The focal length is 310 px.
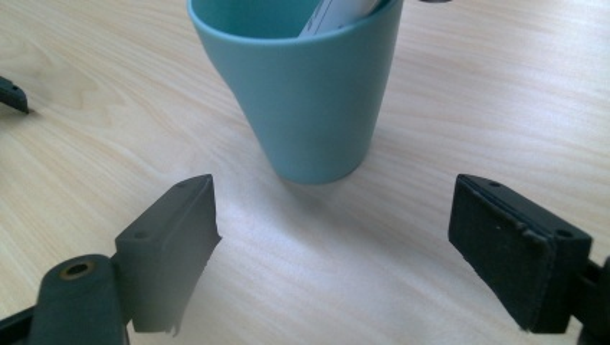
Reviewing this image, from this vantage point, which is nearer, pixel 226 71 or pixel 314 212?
pixel 226 71

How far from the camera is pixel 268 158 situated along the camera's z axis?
0.611ft

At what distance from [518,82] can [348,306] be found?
0.631ft

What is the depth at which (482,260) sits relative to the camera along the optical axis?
0.083 m

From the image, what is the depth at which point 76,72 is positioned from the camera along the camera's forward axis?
284 millimetres

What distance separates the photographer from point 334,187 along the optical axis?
0.606 feet

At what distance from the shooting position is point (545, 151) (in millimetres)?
183

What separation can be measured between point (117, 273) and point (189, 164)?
150 mm

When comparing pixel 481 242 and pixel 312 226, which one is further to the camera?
pixel 312 226

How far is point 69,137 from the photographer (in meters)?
0.236

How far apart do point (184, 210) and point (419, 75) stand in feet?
0.685

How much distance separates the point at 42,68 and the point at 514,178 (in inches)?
15.76

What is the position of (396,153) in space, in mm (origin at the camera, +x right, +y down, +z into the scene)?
(57, -12, 194)

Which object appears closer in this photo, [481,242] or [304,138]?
[481,242]

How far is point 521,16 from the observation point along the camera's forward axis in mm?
257

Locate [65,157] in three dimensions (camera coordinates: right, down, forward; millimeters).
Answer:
(-173, -11, 224)

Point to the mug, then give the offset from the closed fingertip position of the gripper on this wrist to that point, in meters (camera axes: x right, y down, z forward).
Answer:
(310, 86), offset (-0.007, -0.038, 0.005)

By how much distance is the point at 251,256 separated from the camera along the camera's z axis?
0.547ft

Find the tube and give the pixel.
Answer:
[334, 13]
